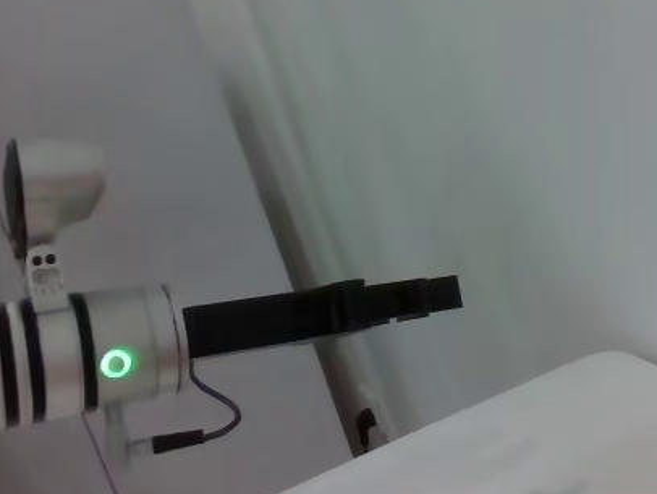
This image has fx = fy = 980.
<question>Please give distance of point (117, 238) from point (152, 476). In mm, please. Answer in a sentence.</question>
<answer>As the crow flies, point (117, 238) to point (152, 476) is 422mm.</answer>
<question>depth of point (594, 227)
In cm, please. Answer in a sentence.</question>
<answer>In this image, the depth of point (594, 227) is roughly 77.0cm.</answer>
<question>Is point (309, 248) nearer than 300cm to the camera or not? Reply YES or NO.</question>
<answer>YES</answer>
